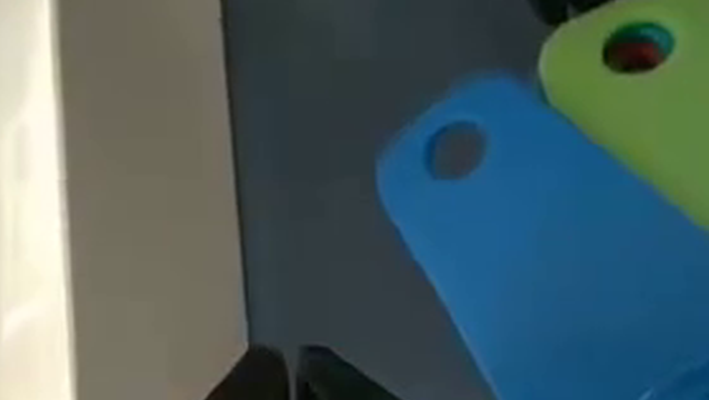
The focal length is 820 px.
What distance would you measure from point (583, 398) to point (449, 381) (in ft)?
0.26

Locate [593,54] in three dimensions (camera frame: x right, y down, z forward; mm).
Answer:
(35, -21, 130)

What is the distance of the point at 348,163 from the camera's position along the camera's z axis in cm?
20.6

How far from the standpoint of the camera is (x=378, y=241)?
0.655ft

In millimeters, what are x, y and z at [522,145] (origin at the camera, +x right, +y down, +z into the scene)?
(24, -8, 128)

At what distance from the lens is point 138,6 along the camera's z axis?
17.4cm

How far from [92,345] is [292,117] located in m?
0.10

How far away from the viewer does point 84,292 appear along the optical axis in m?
0.13

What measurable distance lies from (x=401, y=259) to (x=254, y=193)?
43 mm

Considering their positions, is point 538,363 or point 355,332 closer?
point 538,363

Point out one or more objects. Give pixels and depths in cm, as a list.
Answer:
- blue handle (588, 317): 11.5 cm

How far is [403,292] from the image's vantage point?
196mm

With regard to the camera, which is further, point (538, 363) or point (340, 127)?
point (340, 127)

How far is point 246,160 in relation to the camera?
21.5cm

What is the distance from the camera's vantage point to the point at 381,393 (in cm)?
9.0

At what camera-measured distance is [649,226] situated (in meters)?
0.12

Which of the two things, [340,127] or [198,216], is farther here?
[340,127]

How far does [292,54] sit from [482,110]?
0.307 feet
